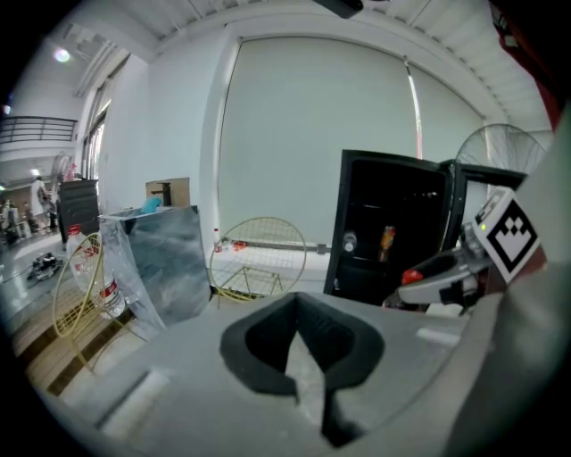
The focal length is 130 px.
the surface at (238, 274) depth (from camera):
967 mm
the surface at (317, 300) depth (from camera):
87 mm
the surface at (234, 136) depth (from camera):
931 mm
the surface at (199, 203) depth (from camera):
851 mm
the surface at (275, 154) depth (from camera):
961 mm
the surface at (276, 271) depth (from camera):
938 mm
